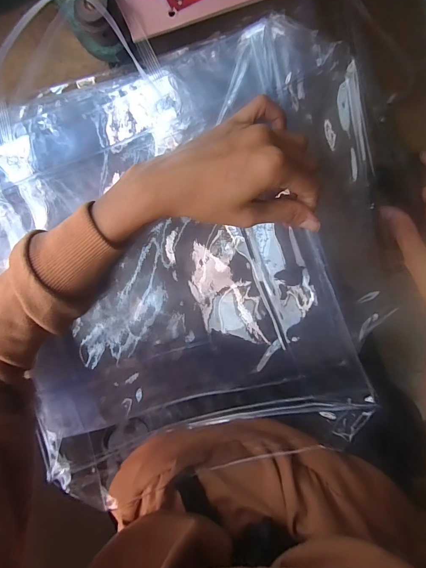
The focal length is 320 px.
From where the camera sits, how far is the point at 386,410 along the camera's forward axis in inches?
14.90

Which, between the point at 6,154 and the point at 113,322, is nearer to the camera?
the point at 6,154

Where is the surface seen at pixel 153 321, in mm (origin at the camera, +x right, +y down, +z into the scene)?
(-54, 30, 291)

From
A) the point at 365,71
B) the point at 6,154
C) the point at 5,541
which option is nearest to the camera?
the point at 5,541

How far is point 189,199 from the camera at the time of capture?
0.20 metres

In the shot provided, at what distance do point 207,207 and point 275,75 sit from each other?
116 mm

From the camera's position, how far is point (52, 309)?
216 millimetres

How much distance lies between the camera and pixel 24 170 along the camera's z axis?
0.24m

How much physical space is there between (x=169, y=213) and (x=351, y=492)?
30.1 centimetres

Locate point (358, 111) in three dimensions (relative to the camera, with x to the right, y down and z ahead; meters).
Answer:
(0.104, -0.127, 0.230)

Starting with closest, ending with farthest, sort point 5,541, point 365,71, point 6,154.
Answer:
point 5,541, point 6,154, point 365,71

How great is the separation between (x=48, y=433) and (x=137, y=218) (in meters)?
0.22

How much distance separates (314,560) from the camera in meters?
0.28

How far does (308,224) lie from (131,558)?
259 mm

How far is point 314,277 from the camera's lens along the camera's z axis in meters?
0.29

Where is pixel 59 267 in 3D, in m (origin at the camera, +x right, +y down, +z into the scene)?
(-0.104, -0.013, 0.210)

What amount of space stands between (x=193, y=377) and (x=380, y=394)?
8.26 inches

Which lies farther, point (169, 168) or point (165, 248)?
point (165, 248)

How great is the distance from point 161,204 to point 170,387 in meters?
0.18

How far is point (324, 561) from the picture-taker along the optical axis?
10.84 inches

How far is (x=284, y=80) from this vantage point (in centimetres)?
22.3

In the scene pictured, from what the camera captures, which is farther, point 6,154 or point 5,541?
point 6,154

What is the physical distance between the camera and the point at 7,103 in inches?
8.64
